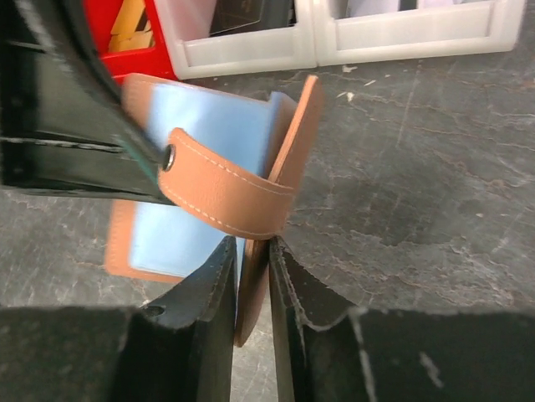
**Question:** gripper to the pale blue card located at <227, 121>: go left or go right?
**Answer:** Left

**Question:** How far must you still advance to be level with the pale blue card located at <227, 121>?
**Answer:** ~5.5 centimeters

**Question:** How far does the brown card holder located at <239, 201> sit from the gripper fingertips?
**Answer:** ~3.2 centimeters

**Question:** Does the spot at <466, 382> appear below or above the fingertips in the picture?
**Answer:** Below

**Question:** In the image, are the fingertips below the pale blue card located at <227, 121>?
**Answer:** Yes

